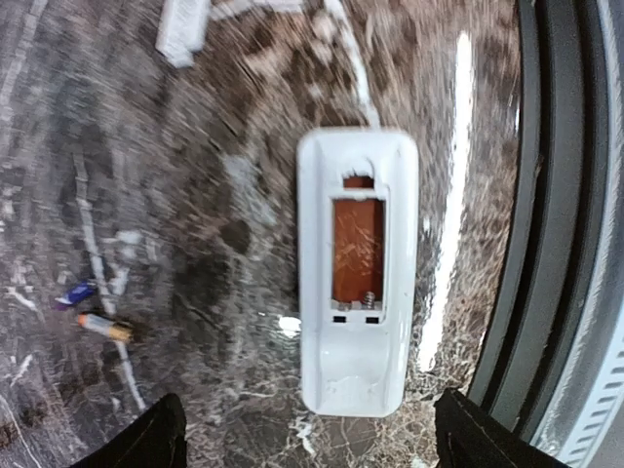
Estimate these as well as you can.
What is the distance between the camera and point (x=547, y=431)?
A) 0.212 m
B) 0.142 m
B
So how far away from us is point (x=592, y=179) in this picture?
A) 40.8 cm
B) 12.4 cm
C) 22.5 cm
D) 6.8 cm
B
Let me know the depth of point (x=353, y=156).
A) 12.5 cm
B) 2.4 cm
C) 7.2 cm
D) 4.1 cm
A
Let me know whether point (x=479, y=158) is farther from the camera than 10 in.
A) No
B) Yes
A
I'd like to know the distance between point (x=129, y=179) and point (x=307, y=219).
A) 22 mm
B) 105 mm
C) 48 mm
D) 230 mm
B
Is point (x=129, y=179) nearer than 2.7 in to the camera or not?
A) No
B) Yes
A
